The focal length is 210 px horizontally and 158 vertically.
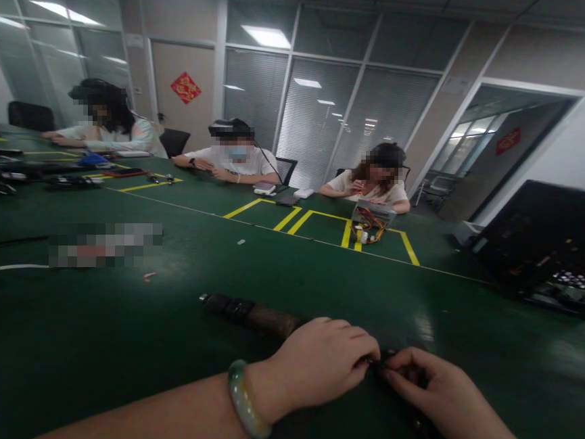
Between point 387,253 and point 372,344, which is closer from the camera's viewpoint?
point 372,344

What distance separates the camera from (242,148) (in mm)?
1204

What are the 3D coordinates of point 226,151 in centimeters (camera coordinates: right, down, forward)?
(-37.0, -51.9, 122.2)

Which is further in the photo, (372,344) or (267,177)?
(267,177)

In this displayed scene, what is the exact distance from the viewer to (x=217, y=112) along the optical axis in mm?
2944

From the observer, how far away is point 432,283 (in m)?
0.50

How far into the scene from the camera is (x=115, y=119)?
5.103ft

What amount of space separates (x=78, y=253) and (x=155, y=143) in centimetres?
156.9

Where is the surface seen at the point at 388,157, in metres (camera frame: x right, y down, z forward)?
(0.501, -0.429, 1.032)

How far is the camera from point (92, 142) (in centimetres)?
134.4

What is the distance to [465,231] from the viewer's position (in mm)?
786

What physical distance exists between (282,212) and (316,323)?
22.51 inches

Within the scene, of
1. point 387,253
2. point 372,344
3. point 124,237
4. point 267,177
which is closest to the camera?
point 372,344

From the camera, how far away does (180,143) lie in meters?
1.88

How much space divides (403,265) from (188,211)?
69.0cm

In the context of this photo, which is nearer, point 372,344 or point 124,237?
point 372,344

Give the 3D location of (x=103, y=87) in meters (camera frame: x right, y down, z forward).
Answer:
(-1.098, -1.038, 1.291)

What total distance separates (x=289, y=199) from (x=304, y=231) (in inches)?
13.56

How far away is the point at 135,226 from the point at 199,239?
0.14 metres

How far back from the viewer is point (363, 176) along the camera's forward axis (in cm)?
115.7

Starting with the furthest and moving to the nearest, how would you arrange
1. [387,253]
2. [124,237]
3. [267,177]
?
[267,177] > [387,253] > [124,237]

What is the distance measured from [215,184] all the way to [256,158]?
0.34 metres

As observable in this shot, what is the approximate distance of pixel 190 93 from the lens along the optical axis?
285.9 centimetres
